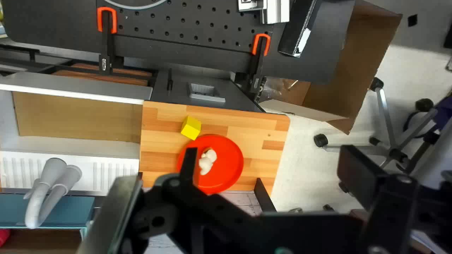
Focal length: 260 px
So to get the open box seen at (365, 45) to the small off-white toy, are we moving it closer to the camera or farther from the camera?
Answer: closer
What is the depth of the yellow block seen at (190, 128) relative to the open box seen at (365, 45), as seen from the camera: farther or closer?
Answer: closer
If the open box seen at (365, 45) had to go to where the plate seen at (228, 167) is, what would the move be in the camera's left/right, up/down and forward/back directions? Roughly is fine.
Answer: left 527mm; down 428mm; back 257mm
